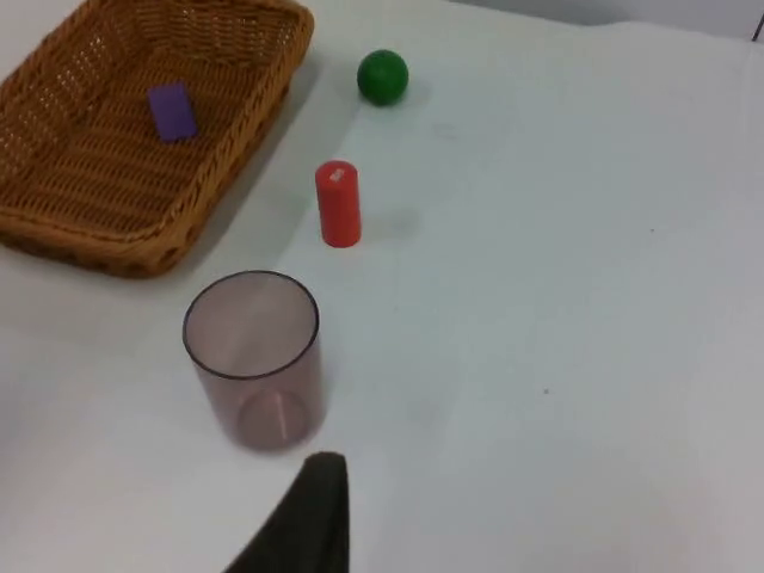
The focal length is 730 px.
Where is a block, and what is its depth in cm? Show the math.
Location: (174, 112)
Opposite edges: (153, 118), (192, 107)
Apparent span = sqrt((192 - 153)**2 + (118 - 107)**2) = 41 px
Real span ~ 3.2 cm
Distance from the camera = focal length * real span / apparent span = 730 * 3.2 / 41 = 57.0 cm
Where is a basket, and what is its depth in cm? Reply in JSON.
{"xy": [96, 178], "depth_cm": 56.8}
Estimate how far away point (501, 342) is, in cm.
47.8
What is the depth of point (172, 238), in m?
0.468
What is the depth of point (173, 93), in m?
0.575
